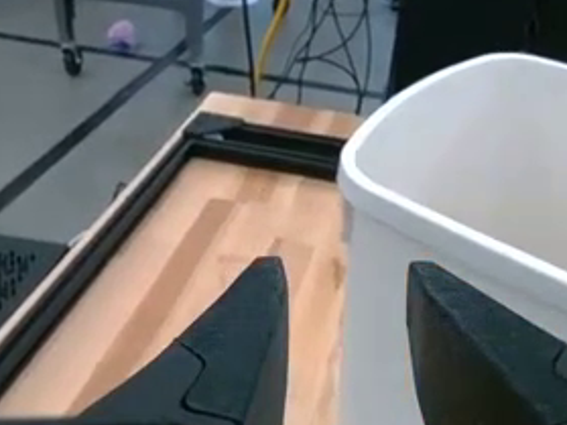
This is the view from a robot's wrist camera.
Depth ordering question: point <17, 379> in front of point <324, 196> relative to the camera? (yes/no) yes
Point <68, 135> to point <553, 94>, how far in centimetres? 225.8
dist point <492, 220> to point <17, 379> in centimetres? 37.5
